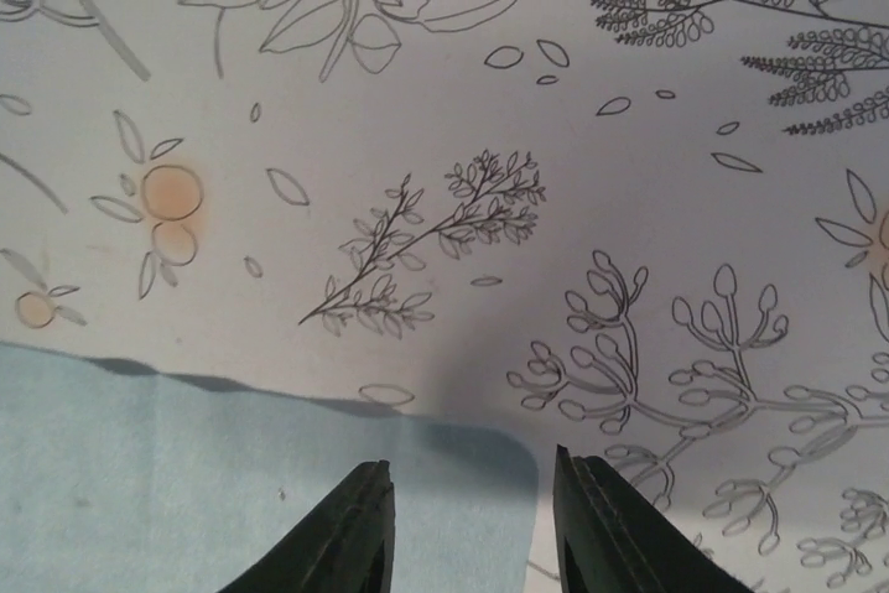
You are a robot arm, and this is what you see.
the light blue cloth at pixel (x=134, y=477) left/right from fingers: 8.0 centimeters left
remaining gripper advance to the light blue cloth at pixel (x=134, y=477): 1.7 centimeters
